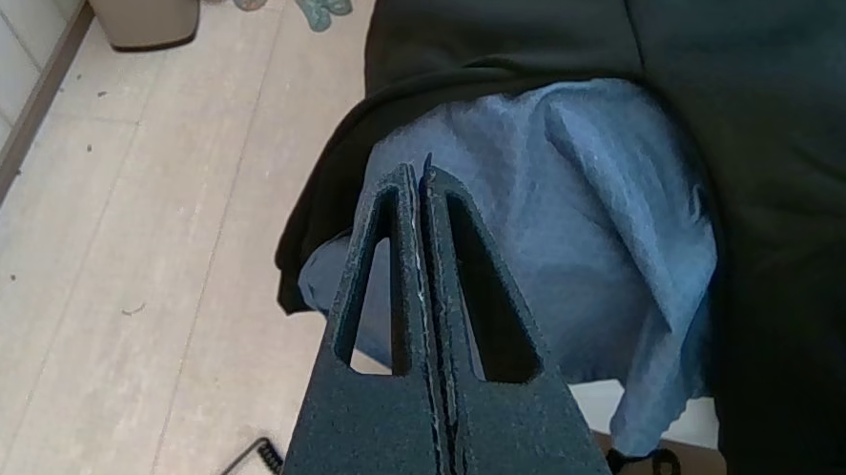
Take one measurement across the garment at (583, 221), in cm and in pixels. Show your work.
True span ≈ 19.8 cm
Endpoints: (468, 101), (704, 347)
Apparent span = sqrt((704 - 468)^2 + (347 - 101)^2) = 341 px
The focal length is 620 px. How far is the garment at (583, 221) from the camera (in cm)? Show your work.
Depth = focal length * true span / apparent span = 620 * 19.8 / 341 = 36.0 cm
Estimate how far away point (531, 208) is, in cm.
33.5
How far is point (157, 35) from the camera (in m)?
1.20
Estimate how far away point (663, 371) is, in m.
0.33
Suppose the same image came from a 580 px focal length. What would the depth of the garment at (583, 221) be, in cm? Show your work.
Depth = focal length * true span / apparent span = 580 * 19.8 / 341 = 33.7 cm
